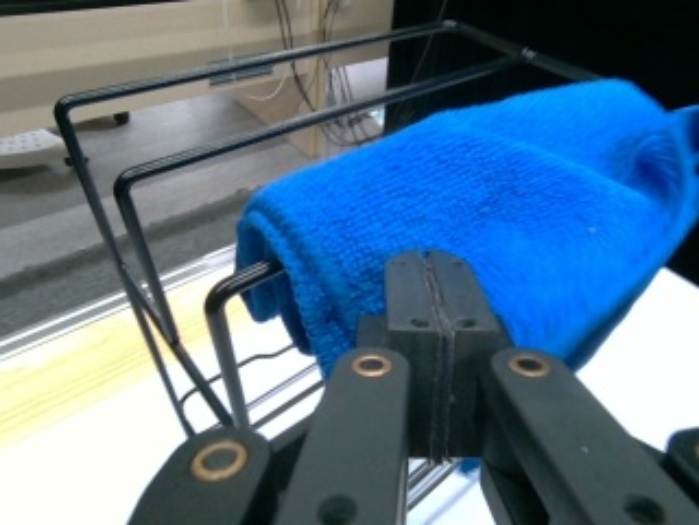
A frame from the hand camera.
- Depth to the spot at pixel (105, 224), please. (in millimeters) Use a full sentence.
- Looking through the camera, the spot at pixel (105, 224) is about 194 millimeters away.
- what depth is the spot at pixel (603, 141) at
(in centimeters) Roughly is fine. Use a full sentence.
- Measured from the camera, the spot at pixel (603, 141) is 15 centimeters away.
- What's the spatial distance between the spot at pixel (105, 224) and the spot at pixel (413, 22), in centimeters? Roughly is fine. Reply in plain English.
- Straight-line distance, the spot at pixel (105, 224) to the spot at pixel (413, 22): 135 centimeters.
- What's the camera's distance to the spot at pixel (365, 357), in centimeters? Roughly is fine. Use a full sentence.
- The spot at pixel (365, 357) is at a depth of 7 centimeters.
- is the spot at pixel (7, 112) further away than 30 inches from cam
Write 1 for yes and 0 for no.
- 1
